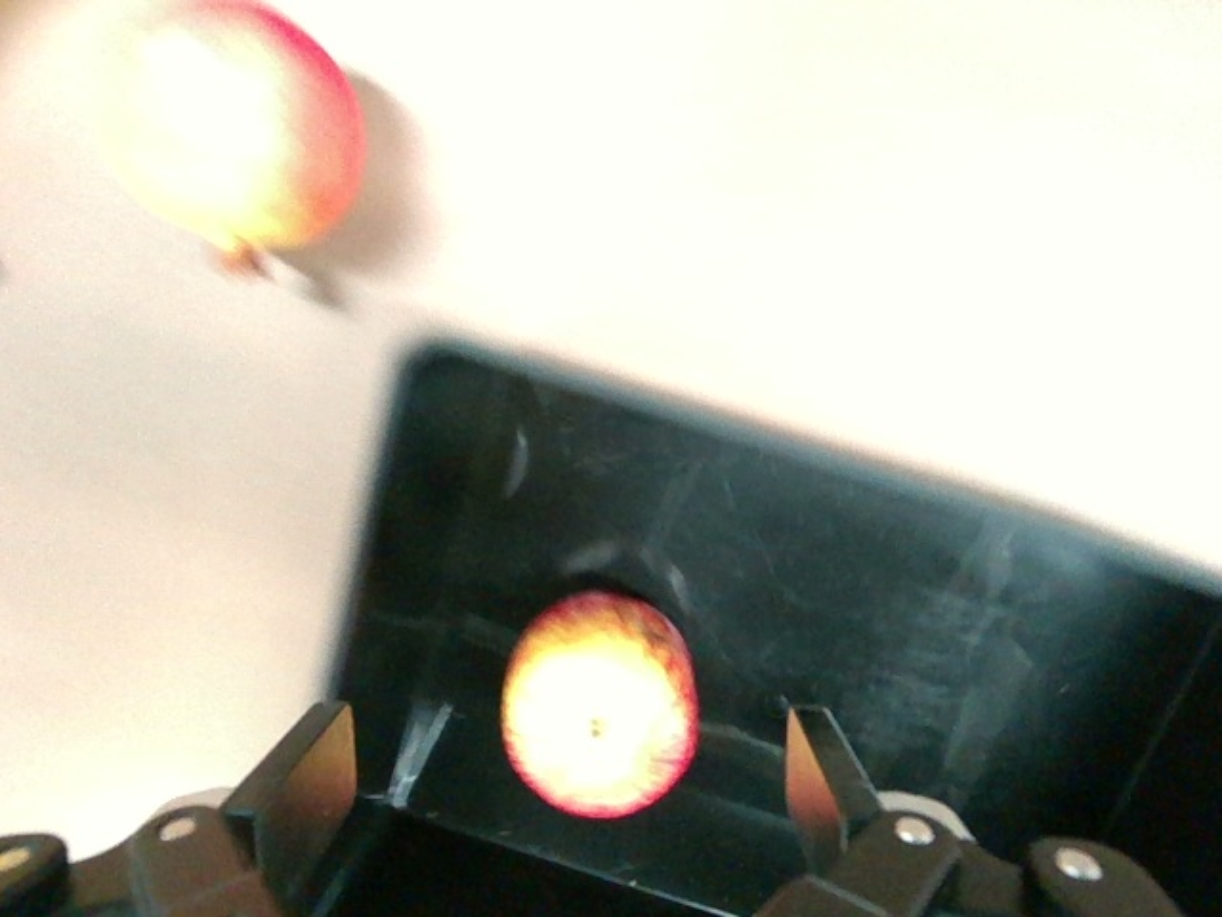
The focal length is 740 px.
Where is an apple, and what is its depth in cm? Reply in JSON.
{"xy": [596, 705], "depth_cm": 25.1}
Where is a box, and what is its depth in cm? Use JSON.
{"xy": [917, 612], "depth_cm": 30.1}
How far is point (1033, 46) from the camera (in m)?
0.256
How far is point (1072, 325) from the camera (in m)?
0.274
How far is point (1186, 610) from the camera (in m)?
0.292
